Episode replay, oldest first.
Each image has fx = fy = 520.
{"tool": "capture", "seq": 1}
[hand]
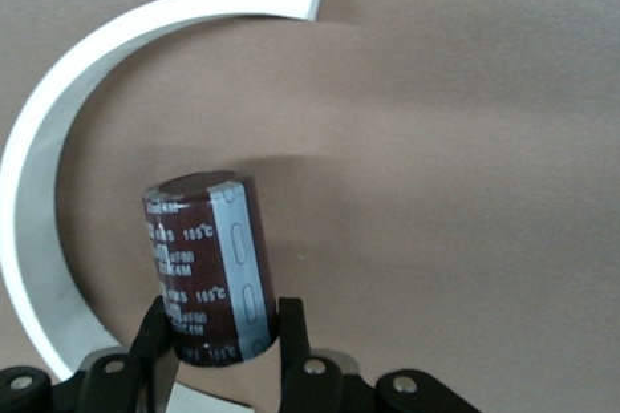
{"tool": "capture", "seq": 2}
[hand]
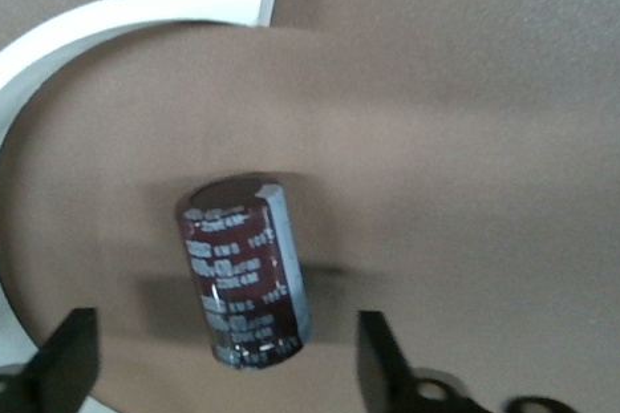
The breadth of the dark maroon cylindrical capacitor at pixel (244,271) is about 2.9cm.
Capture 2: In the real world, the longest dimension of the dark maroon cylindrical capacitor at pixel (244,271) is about 5.2cm.
